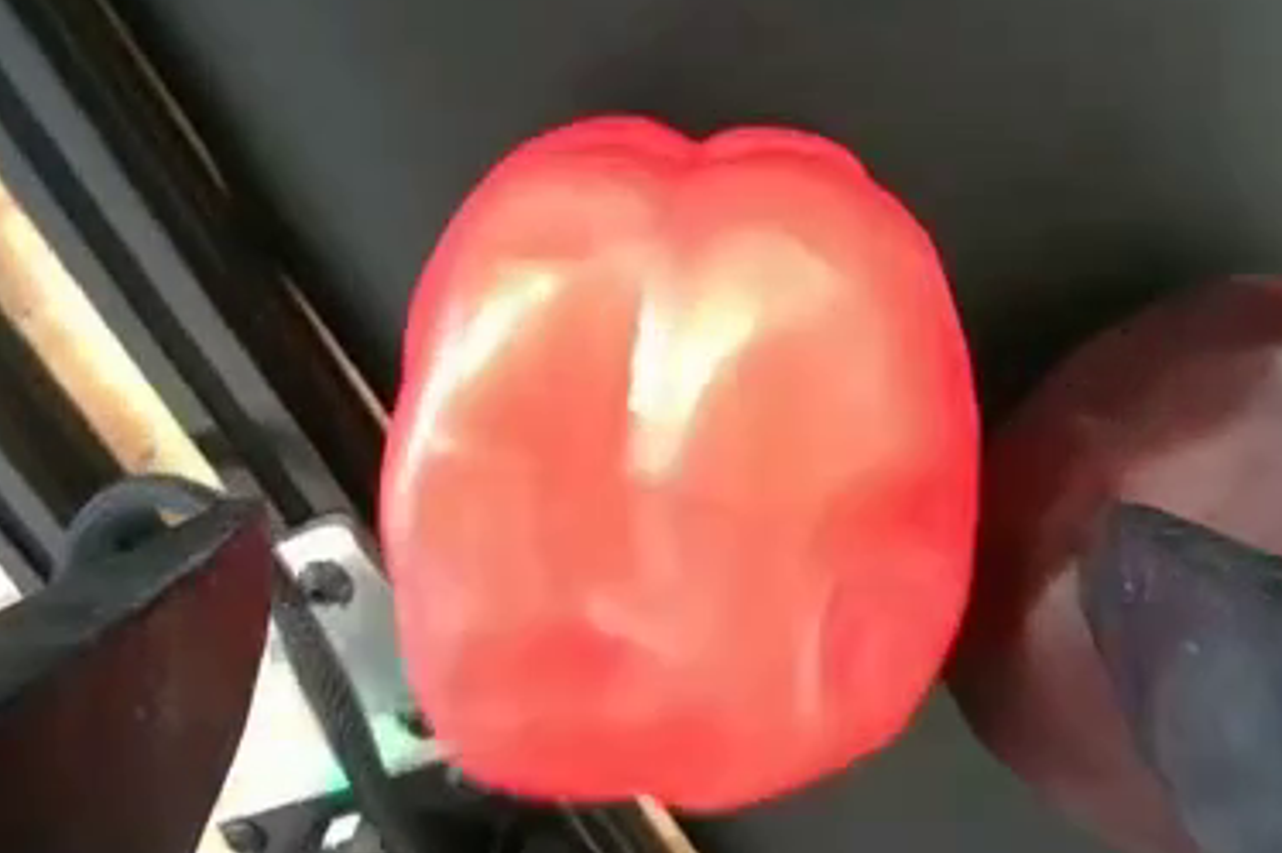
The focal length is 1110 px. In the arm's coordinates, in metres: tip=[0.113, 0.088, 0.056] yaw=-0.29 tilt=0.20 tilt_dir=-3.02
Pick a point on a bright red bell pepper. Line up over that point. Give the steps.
Bright red bell pepper: pixel (683, 512)
Spot straight below the gripper: (692, 505)
Error right in the picture ~ -0.001 m
Error up in the picture ~ -0.001 m
Picture right, in the arm's axes = (cos(yaw), sin(yaw)) = (cos(-0.29), sin(-0.29)) = (0.958, -0.286)
Picture up, in the arm's axes = (-sin(yaw), cos(yaw)) = (0.286, 0.958)
Move = error right * picture right + error up * picture up = -0.001 * (0.958, -0.286) + (-0.001) * (0.286, 0.958) = (-0.001, -0.001) m
Target = tip + move = (0.113, 0.088) + (-0.001, -0.001) = (0.112, 0.087) m
Distance to move = sqrt((-0.001)**2 + (-0.001)**2) = 0.001 m
Lined up to begin with (within 0.02 m)? 0.001 < 0.02, so yes
